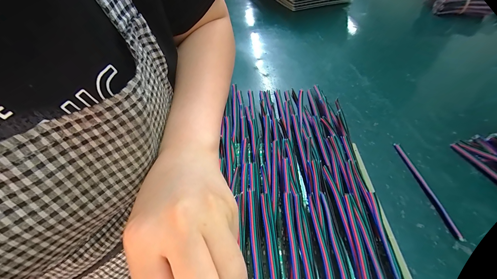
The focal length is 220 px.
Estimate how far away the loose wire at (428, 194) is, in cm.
20.1
